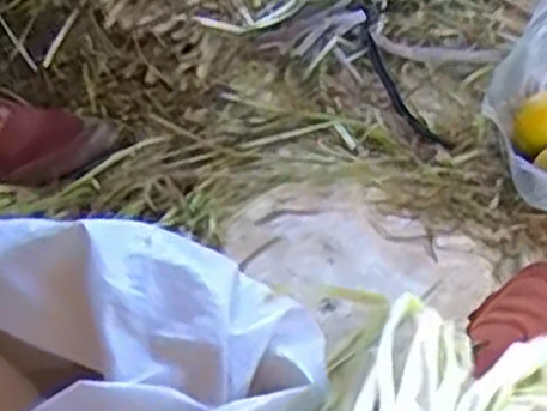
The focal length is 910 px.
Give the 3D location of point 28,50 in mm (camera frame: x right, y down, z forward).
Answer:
(-298, -188, 1132)

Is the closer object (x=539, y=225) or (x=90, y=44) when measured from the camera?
(x=539, y=225)

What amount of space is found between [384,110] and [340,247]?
0.225 m

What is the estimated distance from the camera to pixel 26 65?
3.752ft

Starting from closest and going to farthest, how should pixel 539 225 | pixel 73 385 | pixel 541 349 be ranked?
pixel 541 349 < pixel 73 385 < pixel 539 225

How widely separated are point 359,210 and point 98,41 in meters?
0.382

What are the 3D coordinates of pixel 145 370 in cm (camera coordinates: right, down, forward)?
(-8.9, 11.5, 64.7)

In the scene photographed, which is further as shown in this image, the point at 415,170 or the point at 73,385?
the point at 415,170

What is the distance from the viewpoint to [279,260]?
2.978ft

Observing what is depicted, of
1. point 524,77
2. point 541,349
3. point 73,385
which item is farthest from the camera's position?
point 524,77

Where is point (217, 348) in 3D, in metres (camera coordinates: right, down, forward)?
(-0.039, 0.099, 0.639)

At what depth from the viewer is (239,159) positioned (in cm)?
100.6

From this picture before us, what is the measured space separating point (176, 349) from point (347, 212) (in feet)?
1.122

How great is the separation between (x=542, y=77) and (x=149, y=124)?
1.503 feet

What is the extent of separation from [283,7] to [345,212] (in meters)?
0.371

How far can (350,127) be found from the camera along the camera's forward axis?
3.415 feet

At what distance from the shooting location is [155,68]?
1.104 m

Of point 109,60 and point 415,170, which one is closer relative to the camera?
point 415,170

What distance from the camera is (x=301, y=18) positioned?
1.130m

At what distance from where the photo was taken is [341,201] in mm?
954

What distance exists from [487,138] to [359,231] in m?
0.212

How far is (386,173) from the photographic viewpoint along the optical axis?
977mm

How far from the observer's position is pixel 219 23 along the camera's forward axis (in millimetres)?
1107
